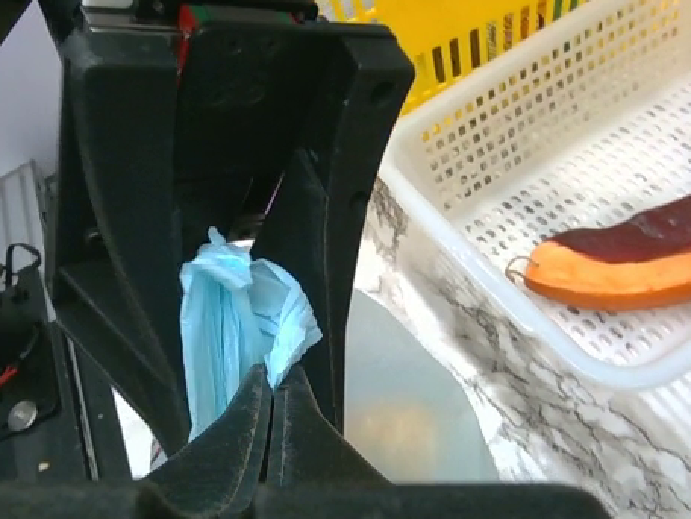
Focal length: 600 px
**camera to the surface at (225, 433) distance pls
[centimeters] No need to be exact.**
10

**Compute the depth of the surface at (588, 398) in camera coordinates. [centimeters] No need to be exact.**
42

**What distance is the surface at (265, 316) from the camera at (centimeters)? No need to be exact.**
15

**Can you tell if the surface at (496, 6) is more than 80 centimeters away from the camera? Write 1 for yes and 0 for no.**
0

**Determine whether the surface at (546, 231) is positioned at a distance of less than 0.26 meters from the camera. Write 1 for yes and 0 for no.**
0

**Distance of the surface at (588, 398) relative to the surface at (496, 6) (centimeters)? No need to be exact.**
31

